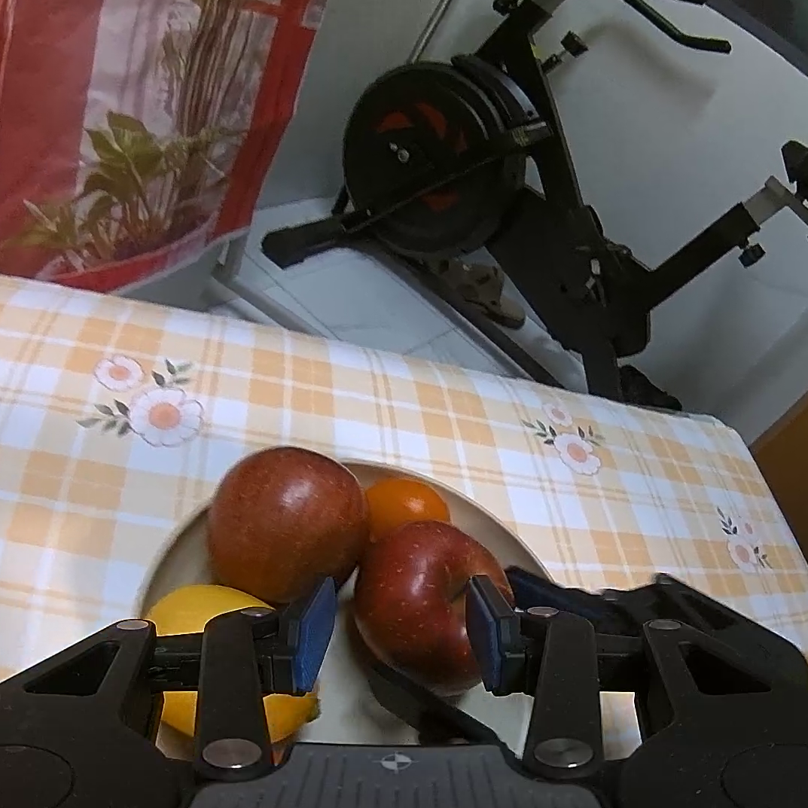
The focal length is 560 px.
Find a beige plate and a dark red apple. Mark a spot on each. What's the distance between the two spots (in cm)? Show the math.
Beige plate: pixel (352, 717), depth ≈ 20.8 cm
Dark red apple: pixel (410, 581), depth ≈ 19.0 cm
Offset across the image ≈ 6.5 cm
Depth offset = 20.8 - 19.0 = 1.8 cm
Distance = √(offset across the image² + depth offset²) = √(6.5² + 1.8²) = 6.7 cm
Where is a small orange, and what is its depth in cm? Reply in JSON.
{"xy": [394, 500], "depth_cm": 24.7}
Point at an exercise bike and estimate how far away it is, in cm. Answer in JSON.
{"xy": [440, 143], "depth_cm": 106.5}
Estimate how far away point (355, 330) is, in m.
1.182
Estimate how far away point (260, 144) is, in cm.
75.1
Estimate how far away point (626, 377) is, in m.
1.275
